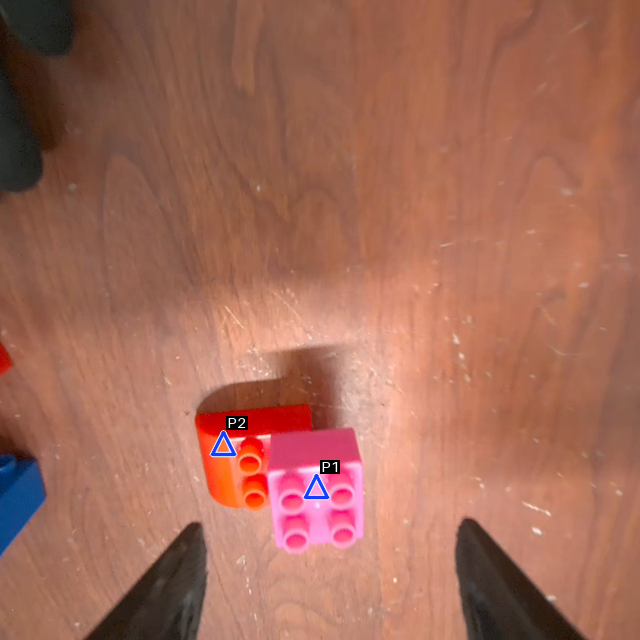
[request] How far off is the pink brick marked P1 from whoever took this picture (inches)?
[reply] Approximately 5in.
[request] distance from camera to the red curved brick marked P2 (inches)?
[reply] Approximately 5in.
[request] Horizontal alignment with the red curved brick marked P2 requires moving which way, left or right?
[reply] Left.
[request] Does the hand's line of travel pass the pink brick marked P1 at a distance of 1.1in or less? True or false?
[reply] True.
